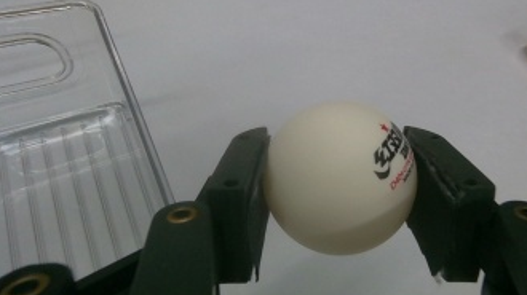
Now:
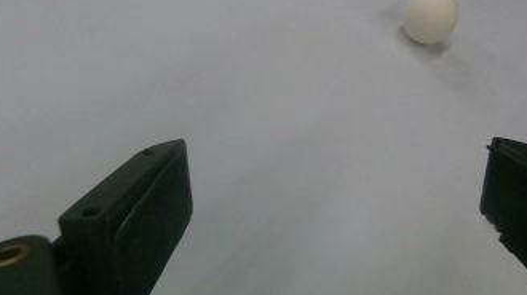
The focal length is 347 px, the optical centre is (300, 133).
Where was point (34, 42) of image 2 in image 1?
[262, 22]
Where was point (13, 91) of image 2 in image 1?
[256, 54]
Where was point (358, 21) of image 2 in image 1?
[488, 39]
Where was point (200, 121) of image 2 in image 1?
[377, 95]
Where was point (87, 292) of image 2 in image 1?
on the gripper
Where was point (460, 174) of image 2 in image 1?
out of view
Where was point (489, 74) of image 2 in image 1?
out of view
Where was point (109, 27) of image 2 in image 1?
[308, 19]
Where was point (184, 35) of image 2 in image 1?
[360, 32]
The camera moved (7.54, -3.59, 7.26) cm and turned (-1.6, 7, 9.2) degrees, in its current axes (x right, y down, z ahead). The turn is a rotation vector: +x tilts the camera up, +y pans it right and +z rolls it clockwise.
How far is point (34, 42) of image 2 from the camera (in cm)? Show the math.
Match in image 1: (262, 22)
Lens distortion: small
With the camera's turn undone = (262, 22) rotated by (1.6, -7, -9.2) degrees = (199, 20)
Disparity in x = 199 - 34 = 165 px
Pixels from centre = 199 - 300 = -101 px
Depth = (focal length * move right - pixels from centre * move ahead) / disparity = (347 * 7.54 - (-101) * 7.26) / 165 = (2616.38 - (-733.26)) / 165 = 3349.64 / 165 = 20.3 cm
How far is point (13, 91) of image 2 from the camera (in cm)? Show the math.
Match in image 1: (256, 54)
Lens distortion: small
With the camera's turn undone = (256, 54) rotated by (1.6, -7, -9.2) degrees = (198, 53)
Disparity in x = 198 - 13 = 185 px
Pixels from centre = 198 - 300 = -102 px
Depth = (focal length * move right - pixels from centre * move ahead) / disparity = (347 * 7.54 - (-102) * 7.26) / 185 = (2616.38 - (-740.52)) / 185 = 3356.9 / 185 = 18.1 cm
